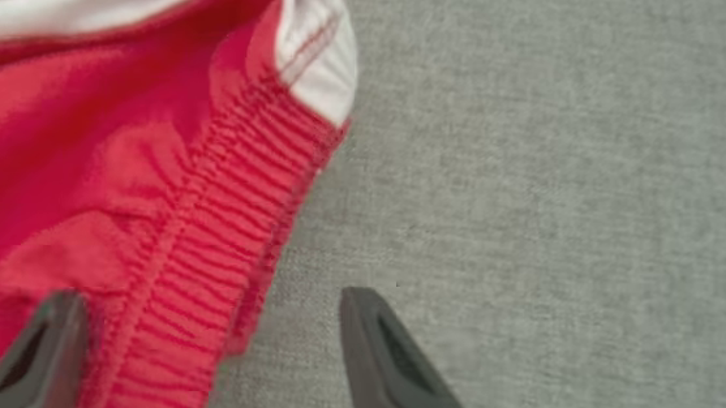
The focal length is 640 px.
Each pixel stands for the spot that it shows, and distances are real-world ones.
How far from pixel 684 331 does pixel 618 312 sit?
1.3 centimetres

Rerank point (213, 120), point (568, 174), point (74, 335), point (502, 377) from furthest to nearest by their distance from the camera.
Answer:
1. point (568, 174)
2. point (502, 377)
3. point (213, 120)
4. point (74, 335)

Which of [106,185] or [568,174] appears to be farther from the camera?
[568,174]

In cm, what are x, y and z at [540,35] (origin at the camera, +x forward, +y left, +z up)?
(17.7, -4.1, 4.1)

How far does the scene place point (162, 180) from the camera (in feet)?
0.356

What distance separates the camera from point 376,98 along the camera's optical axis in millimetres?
159

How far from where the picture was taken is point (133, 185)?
10.7 cm

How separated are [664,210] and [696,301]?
2.1 cm

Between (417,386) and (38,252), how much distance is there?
0.066 m

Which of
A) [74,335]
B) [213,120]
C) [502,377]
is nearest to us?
[74,335]

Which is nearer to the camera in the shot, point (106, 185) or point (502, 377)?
point (106, 185)

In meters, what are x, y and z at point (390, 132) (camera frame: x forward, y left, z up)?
(0.155, -0.006, 0.016)

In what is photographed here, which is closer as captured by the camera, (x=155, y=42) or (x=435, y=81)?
(x=155, y=42)

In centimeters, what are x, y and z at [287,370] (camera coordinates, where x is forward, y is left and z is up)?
(12.7, 1.4, -3.3)

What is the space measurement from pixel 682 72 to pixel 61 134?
5.76 inches

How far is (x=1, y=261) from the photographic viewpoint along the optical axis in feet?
0.339

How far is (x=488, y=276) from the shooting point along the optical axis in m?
0.144

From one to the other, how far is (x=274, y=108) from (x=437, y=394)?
0.178 ft

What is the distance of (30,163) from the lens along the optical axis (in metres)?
0.107

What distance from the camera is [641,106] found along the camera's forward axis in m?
0.172

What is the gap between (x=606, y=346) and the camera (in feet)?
0.467

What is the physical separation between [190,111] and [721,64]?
134 mm

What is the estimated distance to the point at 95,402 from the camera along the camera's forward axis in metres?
0.094
